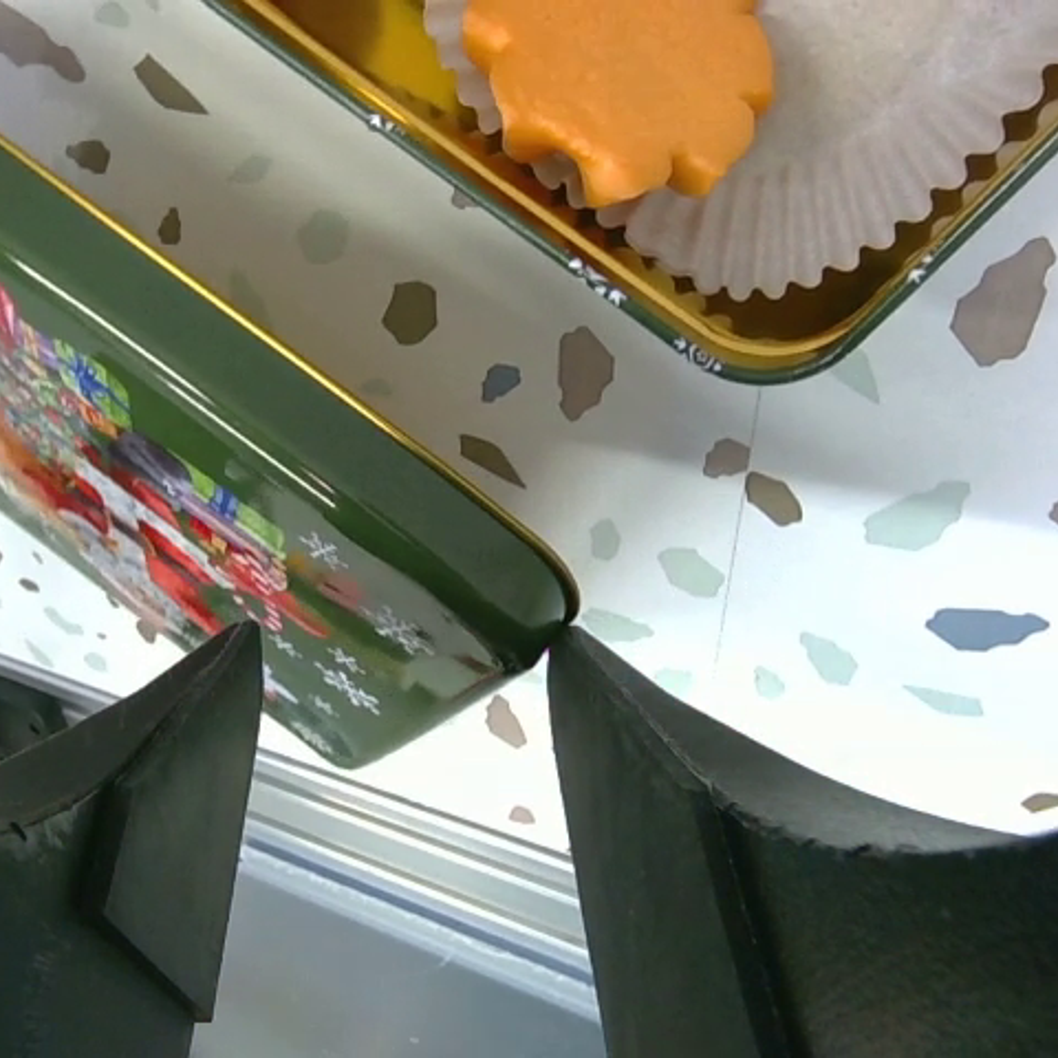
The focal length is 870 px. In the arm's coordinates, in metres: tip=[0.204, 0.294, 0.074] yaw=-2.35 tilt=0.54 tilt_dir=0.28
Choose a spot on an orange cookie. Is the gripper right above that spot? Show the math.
Orange cookie: at (644, 89)
Going straight down, the gripper lands at: (402, 645)
Gap right in the image ≈ 0.021 m
Gap up in the image ≈ 0.084 m
Image right, in the arm's axes = (cos(yaw), sin(yaw)) = (cos(-2.35), sin(-2.35)) = (-0.703, -0.711)
Image up, in the arm's axes = (-sin(yaw), cos(yaw)) = (0.711, -0.703)
Move = gap right × image right + gap up × image up = 0.021 × (-0.703, -0.711) + 0.084 × (0.711, -0.703) = (0.045, -0.074) m
Goal = tip + move = (0.204, 0.294) + (0.045, -0.074) = (0.249, 0.220) m
Distance to move = √(0.045² + (-0.074)²) = 0.087 m
Lined up (within 0.02 m)? 0.087 ≥ 0.02, so no
